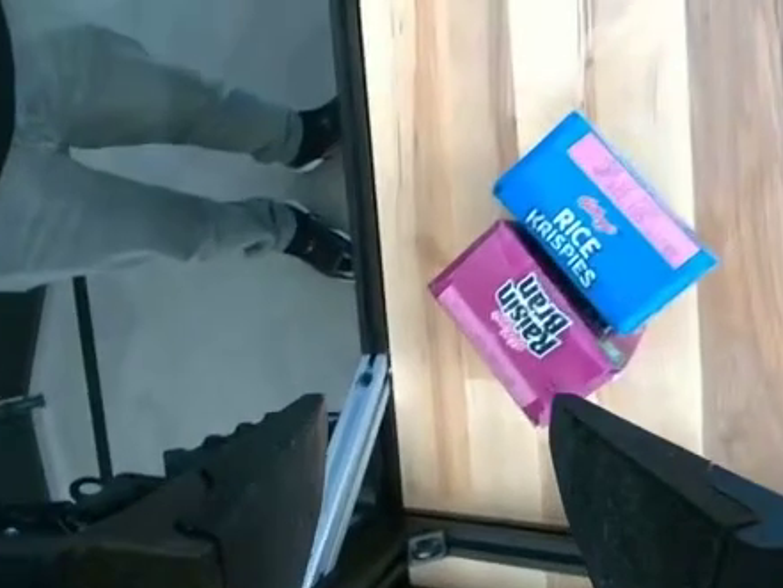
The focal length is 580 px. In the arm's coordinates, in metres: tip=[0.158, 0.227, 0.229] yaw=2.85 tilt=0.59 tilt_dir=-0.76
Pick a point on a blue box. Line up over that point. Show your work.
Blue box: at (606, 221)
Spot straight below the gripper: (576, 342)
Error right in the picture: about 0.009 m
Error up in the picture: about 0.042 m
Picture right, in the arm's axes = (cos(yaw), sin(yaw)) = (cos(2.85), sin(2.85)) = (-0.958, 0.287)
Picture up, in the arm's axes = (-sin(yaw), cos(yaw)) = (-0.287, -0.958)
Move = error right * picture right + error up * picture up = 0.009 * (-0.958, 0.287) + 0.042 * (-0.287, -0.958) = (-0.021, -0.038) m
Goal = tip + move = (0.158, 0.227) + (-0.021, -0.038) = (0.137, 0.189) m
Distance to move = sqrt((-0.021)^2 + (-0.038)^2) = 0.043 m
Lined up already (within 0.02 m)? 0.043 >= 0.02, so no
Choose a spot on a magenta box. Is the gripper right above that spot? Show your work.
Magenta box: at (522, 320)
Spot straight below the gripper: (576, 342)
Error right in the picture: about -0.019 m
Error up in the picture: about 0.007 m
Picture right, in the arm's axes = (cos(yaw), sin(yaw)) = (cos(2.85), sin(2.85)) = (-0.958, 0.287)
Picture up, in the arm's axes = (-sin(yaw), cos(yaw)) = (-0.287, -0.958)
Move = error right * picture right + error up * picture up = -0.019 * (-0.958, 0.287) + 0.007 * (-0.287, -0.958) = (0.016, -0.012) m
Goal = tip + move = (0.158, 0.227) + (0.016, -0.012) = (0.174, 0.215) m
Distance to move = sqrt(0.016^2 + (-0.012)^2) = 0.02000 m
Lined up (within 0.02 m)? 0.02000 >= 0.02, so no
